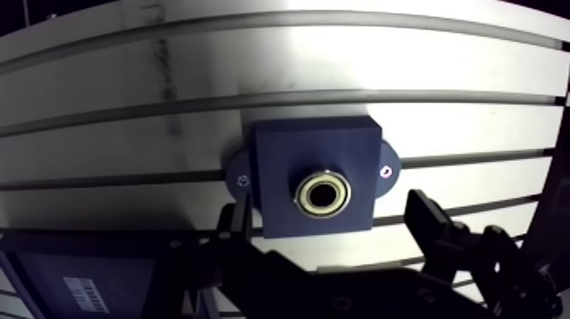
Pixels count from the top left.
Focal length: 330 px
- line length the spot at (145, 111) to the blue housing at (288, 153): 10.0 centimetres.
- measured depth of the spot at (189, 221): 23.7 centimetres.
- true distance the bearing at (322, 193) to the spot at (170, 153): 10.3 centimetres.
